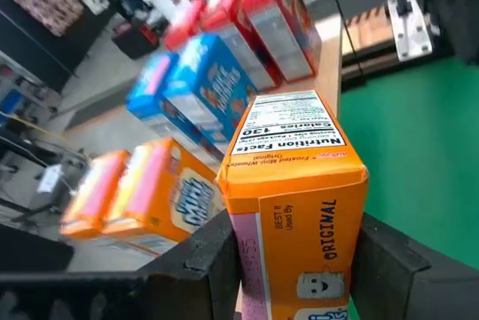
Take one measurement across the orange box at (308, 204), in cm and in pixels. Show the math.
Physical size: about 3.7 cm
Edges: (225, 204), (364, 204)
Size in the image = 364 - 225 = 139 px
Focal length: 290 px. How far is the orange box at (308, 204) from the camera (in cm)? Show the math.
Distance from the camera = focal length * physical size / size in the image = 290 * 3.7 / 139 = 7.7 cm
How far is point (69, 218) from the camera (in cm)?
22.3
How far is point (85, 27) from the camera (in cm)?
464.0
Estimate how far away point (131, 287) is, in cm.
3.5
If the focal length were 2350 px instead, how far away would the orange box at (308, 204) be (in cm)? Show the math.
Distance from the camera = focal length * physical size / size in the image = 2350 * 3.7 / 139 = 62.6 cm
